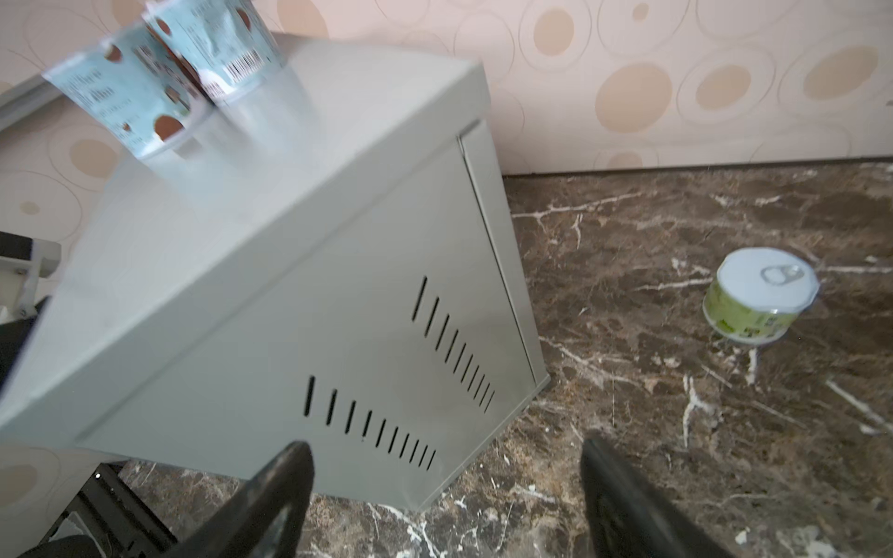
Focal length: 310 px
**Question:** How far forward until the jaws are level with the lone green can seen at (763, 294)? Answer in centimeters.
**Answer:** 20.4

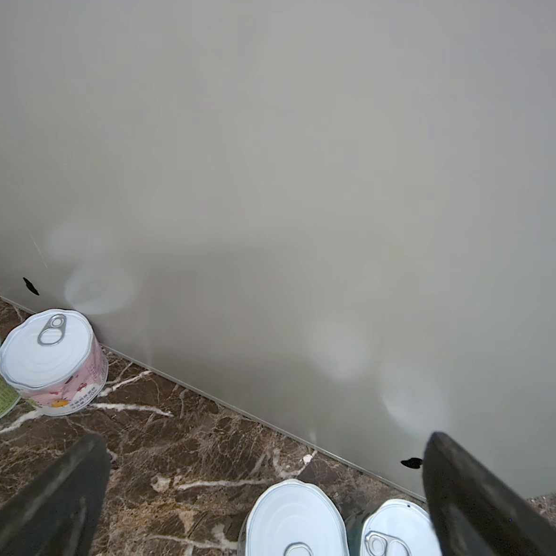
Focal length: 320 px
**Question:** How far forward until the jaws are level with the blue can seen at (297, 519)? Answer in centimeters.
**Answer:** 7.1

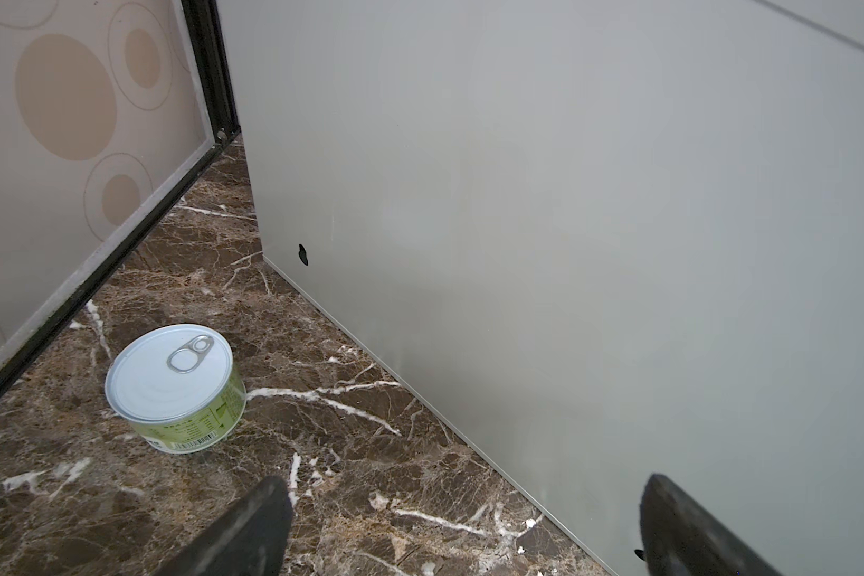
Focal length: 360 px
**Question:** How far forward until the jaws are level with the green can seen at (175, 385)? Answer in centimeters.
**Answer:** 14.5

